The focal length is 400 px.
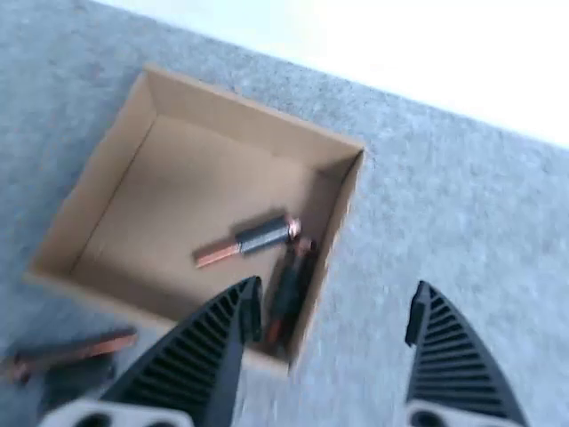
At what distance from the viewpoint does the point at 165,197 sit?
282mm

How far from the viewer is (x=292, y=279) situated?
26.1 centimetres

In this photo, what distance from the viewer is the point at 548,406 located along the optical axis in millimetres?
269

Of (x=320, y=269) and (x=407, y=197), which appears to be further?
(x=407, y=197)

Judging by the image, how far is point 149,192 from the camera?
282 millimetres

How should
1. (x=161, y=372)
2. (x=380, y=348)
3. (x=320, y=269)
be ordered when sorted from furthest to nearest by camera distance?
(x=380, y=348) > (x=320, y=269) > (x=161, y=372)

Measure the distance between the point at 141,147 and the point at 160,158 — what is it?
0.016 metres

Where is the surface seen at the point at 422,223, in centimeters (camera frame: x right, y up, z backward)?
(9.6, -0.7, -30.1)

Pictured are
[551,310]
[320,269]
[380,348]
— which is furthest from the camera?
[551,310]

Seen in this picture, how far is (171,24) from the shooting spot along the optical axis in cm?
33.1

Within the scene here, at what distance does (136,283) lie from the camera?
0.261 metres

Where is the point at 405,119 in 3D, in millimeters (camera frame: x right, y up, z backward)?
(91, 77, -328)

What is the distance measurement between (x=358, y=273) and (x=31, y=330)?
21.3 centimetres

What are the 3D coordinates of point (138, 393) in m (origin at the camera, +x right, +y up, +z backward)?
(-0.031, -0.036, -0.080)

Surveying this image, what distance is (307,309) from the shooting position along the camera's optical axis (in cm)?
23.8

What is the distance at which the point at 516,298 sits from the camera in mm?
291

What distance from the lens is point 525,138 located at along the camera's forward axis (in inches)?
13.21

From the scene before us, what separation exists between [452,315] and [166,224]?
8.53 inches

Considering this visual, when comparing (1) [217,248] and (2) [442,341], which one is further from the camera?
(1) [217,248]

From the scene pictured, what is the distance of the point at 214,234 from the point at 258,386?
0.338 feet

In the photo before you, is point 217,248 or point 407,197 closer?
point 217,248

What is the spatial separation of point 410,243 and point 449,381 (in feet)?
0.714

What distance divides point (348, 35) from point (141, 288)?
0.231m
